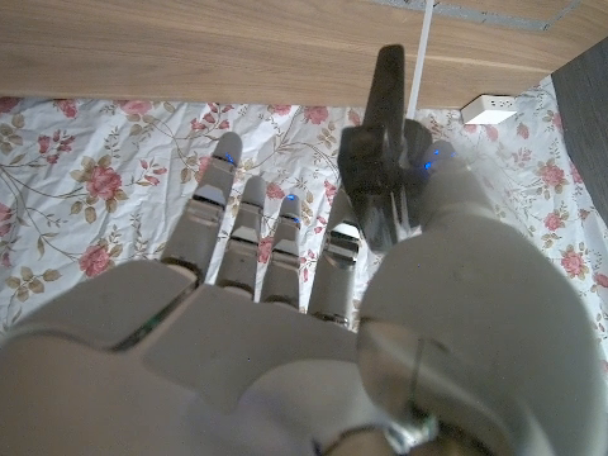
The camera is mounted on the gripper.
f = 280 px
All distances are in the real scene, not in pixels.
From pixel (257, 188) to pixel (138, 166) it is 469 millimeters.
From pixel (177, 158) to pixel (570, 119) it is 2206 millimeters.
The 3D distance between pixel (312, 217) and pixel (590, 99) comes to 2026 millimeters.
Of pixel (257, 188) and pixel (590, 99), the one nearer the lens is pixel (257, 188).
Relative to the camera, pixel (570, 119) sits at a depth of 1655 millimeters.
